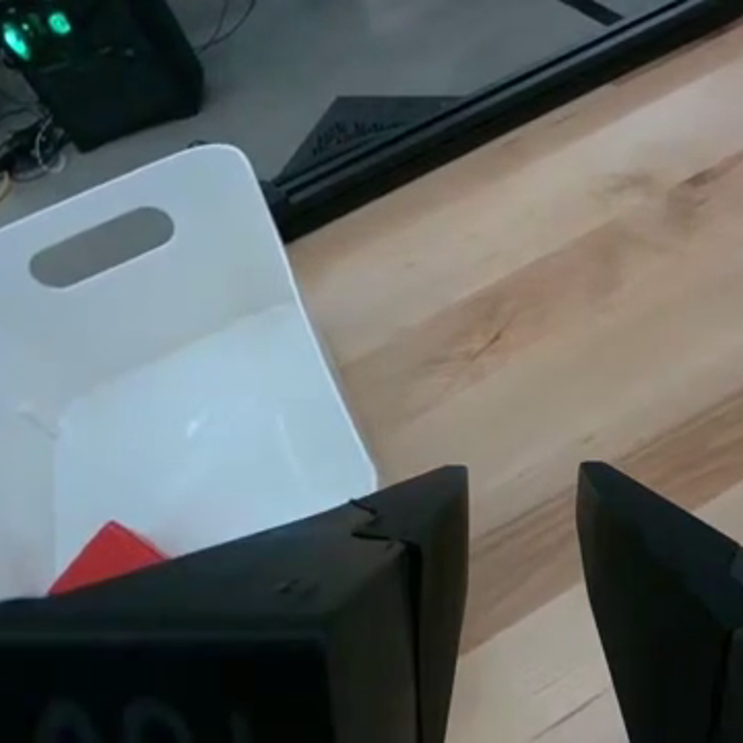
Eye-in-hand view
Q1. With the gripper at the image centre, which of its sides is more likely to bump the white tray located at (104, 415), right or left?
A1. Left

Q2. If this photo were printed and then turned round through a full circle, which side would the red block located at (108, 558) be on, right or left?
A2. Left

